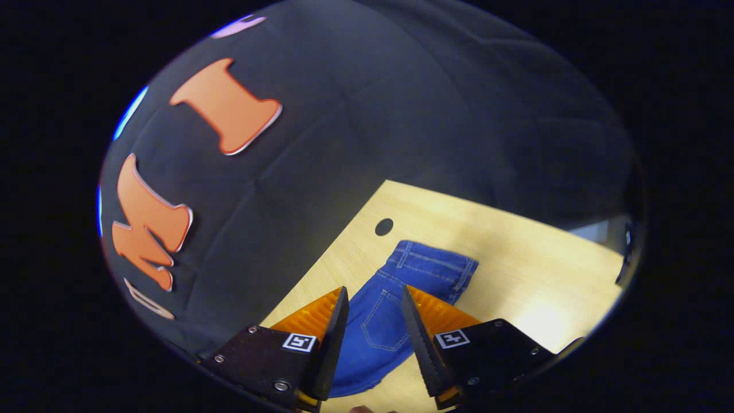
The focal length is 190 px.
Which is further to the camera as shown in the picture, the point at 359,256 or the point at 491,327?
the point at 359,256

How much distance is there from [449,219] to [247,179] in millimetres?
467

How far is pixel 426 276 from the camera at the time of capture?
11.95 inches

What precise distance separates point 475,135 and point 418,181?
30.3 centimetres

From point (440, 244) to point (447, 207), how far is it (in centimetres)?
10.7

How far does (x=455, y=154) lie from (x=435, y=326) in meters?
0.684

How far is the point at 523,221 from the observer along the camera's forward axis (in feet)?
0.819

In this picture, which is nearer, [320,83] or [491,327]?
[491,327]

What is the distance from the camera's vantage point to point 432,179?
2.320 ft

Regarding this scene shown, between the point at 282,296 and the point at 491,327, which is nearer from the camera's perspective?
the point at 491,327

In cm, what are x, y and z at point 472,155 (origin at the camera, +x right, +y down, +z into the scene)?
(38.9, -23.5, 58.2)

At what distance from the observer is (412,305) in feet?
0.351

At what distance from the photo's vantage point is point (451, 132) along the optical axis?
53.5cm

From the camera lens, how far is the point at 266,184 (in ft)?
1.287

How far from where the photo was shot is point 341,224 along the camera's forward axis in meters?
0.588

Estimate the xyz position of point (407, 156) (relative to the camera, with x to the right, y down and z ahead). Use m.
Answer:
(0.142, -0.225, 0.630)

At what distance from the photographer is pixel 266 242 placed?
0.447 metres

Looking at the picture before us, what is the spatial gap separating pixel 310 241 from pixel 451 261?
40.6cm

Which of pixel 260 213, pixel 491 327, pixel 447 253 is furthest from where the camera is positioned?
pixel 260 213

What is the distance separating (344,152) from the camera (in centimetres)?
51.5

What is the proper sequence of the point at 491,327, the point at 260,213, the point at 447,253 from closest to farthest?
1. the point at 491,327
2. the point at 447,253
3. the point at 260,213

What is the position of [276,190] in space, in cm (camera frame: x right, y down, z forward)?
(-22.8, -5.9, 41.6)

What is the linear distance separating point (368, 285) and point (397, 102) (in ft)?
1.964
